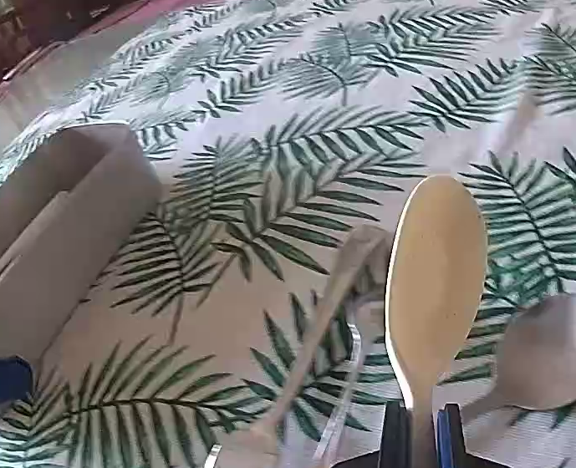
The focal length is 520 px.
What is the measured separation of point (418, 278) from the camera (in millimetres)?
138

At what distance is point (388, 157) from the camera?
0.993ft

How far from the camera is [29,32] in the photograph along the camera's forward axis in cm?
167.7

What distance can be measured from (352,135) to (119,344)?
19.3 centimetres

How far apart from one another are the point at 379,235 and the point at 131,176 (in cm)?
17.3

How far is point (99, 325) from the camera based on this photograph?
28.3 centimetres

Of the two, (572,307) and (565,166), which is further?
(565,166)

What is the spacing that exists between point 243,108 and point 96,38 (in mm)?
647

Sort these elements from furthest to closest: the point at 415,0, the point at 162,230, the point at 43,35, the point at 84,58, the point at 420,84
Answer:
the point at 43,35 → the point at 84,58 → the point at 415,0 → the point at 420,84 → the point at 162,230

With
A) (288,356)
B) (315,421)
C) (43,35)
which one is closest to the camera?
(315,421)

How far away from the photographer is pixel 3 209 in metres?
0.36

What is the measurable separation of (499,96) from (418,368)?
255mm

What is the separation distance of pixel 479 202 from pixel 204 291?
151mm

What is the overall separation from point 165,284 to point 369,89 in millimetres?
207

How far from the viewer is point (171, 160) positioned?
0.39 meters

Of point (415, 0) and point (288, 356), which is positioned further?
point (415, 0)

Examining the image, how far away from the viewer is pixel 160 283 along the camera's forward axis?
289 millimetres

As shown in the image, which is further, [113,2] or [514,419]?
[113,2]

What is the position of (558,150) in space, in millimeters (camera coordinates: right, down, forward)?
(150, -51, 261)

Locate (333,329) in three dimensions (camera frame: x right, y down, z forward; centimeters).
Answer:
(2.0, 4.2, 22.3)

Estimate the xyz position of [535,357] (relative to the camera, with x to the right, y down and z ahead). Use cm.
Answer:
(8.9, 4.4, 16.7)

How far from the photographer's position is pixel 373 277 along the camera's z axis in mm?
237

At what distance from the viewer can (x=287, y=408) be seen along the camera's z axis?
0.664 ft
